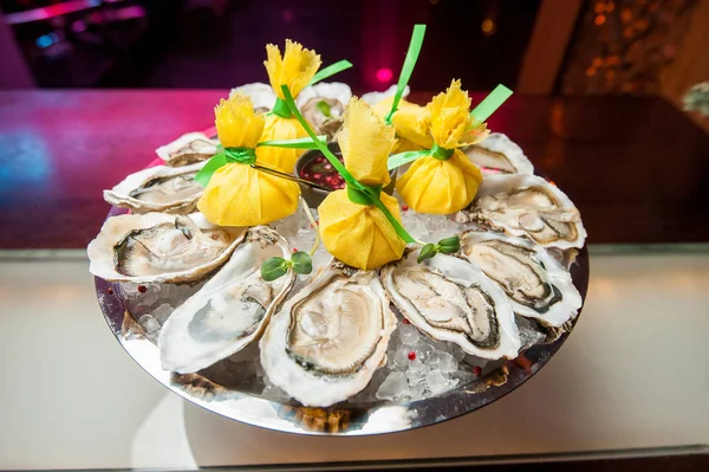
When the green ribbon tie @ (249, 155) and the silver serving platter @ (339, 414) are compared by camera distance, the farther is the green ribbon tie.
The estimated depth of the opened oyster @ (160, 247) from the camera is 0.554m.
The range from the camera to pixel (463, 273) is 0.535m.
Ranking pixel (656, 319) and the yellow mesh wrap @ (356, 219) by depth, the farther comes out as pixel (656, 319).
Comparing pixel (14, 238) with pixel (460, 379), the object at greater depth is pixel (14, 238).
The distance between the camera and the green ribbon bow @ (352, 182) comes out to 0.505m.
